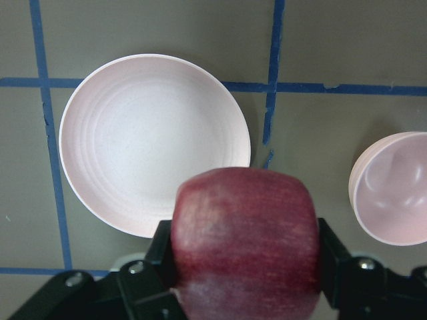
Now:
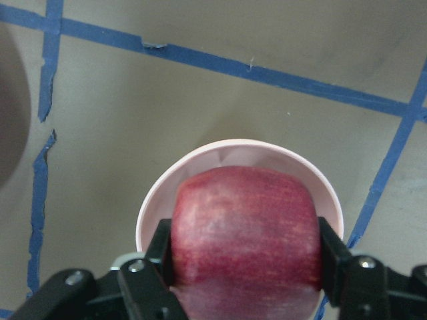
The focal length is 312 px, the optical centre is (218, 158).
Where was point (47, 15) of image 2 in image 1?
[268, 83]
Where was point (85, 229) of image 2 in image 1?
hidden
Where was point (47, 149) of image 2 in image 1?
[268, 161]
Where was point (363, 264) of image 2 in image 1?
on the gripper
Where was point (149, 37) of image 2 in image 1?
[328, 83]
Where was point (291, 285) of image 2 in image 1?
moved
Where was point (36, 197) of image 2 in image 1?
hidden
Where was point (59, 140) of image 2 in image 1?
[274, 155]
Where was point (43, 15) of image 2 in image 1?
[266, 83]
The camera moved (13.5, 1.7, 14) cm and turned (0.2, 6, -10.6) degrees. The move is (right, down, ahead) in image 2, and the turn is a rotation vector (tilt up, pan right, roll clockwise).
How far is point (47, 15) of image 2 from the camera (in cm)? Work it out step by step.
Same point in image 1: (268, 83)
Lens distortion: small
Without the rotation = (268, 83) rotated by (-0.2, -6, 10.6) degrees = (248, 92)
Shift in x = 248 - 47 = 201 px
Pixels from centre = 248 - 218 = 30 px
Depth = (focal length × move right - pixels from centre × move ahead) / shift = (312 × 13.5 - 30 × 14) / 201 = (4212 - 420) / 201 = 3792 / 201 = 18.9 cm
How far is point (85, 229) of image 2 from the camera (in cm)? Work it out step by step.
Same point in image 1: hidden, so can't triangulate
Depth ≈ 23.6 cm
